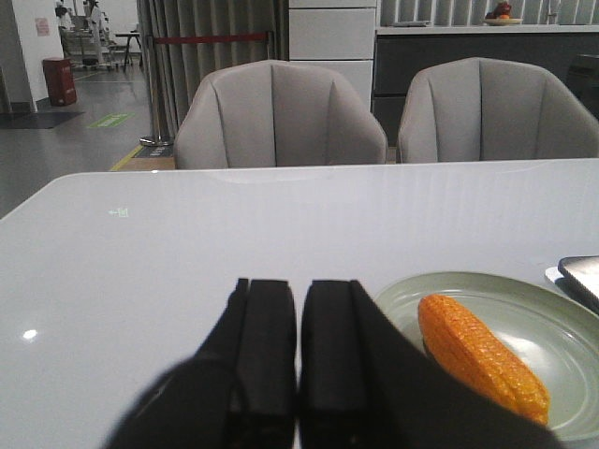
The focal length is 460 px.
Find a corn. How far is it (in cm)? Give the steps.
Position in the image: (462, 345)
Edge pixels: (418, 306), (548, 419)
Span in the image = √((548 − 418)² + (419 − 306)²) = 172 px
Actual span ≈ 12.0 cm
Depth = focal length × actual span ÷ span in the image = 460 × 12.0 ÷ 172 = 32.1 cm
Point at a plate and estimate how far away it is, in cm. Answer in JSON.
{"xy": [547, 329], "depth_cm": 39.9}
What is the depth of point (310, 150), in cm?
113.6
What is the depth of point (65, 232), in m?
0.615
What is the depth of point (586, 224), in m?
0.622
